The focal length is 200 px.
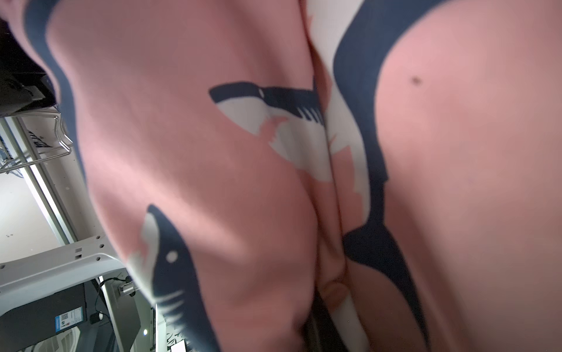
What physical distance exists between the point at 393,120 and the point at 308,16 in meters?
0.042

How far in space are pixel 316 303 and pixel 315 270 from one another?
1.2 centimetres

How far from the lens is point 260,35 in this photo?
62mm

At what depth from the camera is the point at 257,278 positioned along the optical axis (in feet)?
0.203

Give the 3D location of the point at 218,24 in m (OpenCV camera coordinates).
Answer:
(-0.018, -0.040, 0.056)

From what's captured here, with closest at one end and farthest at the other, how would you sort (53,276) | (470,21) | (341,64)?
(470,21)
(341,64)
(53,276)

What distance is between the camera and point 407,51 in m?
0.048

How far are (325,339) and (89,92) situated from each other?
94 mm

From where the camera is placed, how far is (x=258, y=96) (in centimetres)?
6.1

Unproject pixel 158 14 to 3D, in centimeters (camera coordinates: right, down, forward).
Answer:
(-3.3, -4.1, 5.3)

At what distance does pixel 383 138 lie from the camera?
0.188 feet

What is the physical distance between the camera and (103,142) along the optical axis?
54mm

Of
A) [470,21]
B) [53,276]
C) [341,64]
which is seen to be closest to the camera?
[470,21]

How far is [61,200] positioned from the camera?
0.618 m

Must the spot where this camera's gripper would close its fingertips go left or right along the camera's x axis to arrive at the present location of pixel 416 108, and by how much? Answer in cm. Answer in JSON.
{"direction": "right", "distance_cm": 3.3}

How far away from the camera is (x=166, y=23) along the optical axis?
0.176 ft

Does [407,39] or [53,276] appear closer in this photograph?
[407,39]

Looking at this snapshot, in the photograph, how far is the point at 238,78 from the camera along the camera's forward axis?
0.058m

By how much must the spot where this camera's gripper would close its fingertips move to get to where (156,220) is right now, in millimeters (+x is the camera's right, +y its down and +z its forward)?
(-37, -38, -37)

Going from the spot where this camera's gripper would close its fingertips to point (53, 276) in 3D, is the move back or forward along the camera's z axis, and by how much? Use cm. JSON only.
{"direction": "forward", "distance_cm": 19.3}

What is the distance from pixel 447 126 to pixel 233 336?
7.9 centimetres

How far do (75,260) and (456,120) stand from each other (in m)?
0.449

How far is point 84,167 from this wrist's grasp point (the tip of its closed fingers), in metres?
0.086

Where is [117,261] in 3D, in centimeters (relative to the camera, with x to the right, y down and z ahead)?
(-26.0, 12.9, 31.3)

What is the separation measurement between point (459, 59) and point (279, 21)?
4.9cm
